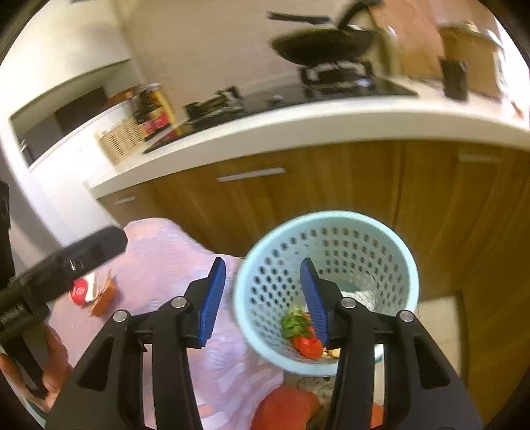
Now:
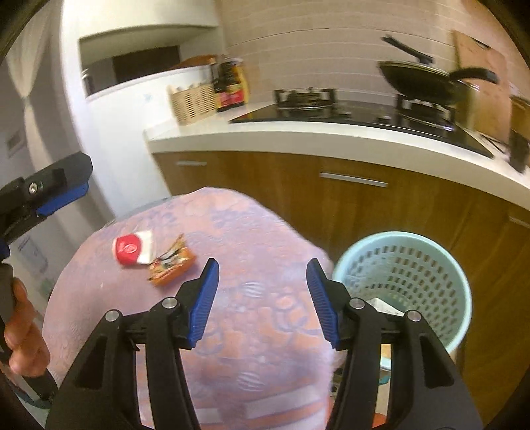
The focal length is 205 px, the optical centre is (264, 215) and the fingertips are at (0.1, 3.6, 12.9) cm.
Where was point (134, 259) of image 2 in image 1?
[83, 299]
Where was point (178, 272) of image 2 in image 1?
[106, 303]
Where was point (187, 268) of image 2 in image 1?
[111, 299]
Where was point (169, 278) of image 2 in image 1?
[102, 309]
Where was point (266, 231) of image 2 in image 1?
[166, 252]
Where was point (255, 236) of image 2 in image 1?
[158, 258]
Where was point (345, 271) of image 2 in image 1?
[255, 270]
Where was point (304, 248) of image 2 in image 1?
[193, 261]
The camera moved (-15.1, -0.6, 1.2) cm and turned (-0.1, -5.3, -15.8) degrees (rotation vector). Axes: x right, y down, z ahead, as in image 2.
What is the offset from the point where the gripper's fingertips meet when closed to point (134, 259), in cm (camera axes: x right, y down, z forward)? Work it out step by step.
Same point in image 1: (83, 299)
Lens distortion: too large to triangulate
Estimated depth ≈ 27.9 cm
Right of the camera ≈ -21.2 cm
Down from the camera ≈ 7.2 cm
From the fingertips = (right, down, depth) - fingertips = (-21.2, 7.2, 27.9) - (0.1, 3.6, 12.9) = (-21.3, 3.6, 15.0) cm
If I closed now, would that point be between the fingertips? no
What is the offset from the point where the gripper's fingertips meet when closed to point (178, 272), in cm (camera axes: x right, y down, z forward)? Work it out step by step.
Same point in image 1: (106, 303)
Lens distortion: too large to triangulate
Estimated depth ≈ 26.2 cm
Right of the camera ≈ -12.0 cm
Down from the camera ≈ 8.0 cm
From the fingertips = (right, down, depth) - fingertips = (-12.0, 8.0, 26.2) - (0.1, 3.6, 12.9) = (-12.1, 4.4, 13.3) cm
If I closed now, would that point be between the fingertips? no
